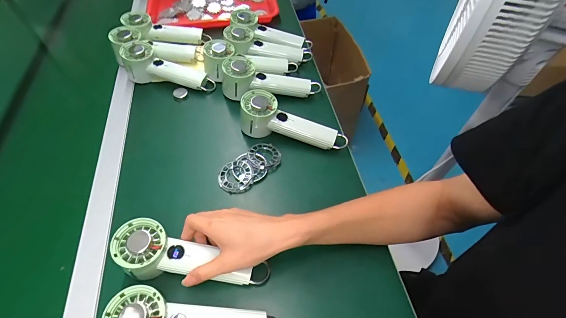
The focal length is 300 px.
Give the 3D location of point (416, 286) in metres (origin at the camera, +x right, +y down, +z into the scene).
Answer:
(0.175, 0.168, 0.399)

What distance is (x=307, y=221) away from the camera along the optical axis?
1.214 feet

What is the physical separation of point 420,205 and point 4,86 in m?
1.243

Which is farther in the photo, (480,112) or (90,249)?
(480,112)

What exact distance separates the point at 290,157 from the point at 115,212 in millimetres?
288

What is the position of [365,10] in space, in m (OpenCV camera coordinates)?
(0.299, -0.538, 1.092)

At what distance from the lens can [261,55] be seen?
64.4 centimetres

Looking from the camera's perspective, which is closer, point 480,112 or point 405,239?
point 405,239

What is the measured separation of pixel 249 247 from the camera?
352mm

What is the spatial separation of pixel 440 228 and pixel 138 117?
0.546 meters

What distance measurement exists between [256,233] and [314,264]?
0.370 feet

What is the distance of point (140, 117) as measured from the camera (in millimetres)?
580

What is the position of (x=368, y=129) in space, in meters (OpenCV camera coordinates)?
(0.438, -0.150, 1.546)

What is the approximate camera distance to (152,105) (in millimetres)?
603

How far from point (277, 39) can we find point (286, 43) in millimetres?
22

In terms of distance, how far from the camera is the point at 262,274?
397 mm

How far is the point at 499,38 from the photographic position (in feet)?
1.158

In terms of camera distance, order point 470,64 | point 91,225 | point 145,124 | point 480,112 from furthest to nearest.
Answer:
point 480,112, point 145,124, point 91,225, point 470,64

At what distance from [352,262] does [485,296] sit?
6.13 inches

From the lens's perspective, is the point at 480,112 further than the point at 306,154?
Yes

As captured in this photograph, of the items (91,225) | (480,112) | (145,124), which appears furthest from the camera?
(480,112)

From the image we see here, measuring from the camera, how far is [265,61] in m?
0.632

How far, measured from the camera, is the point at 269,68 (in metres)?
0.620
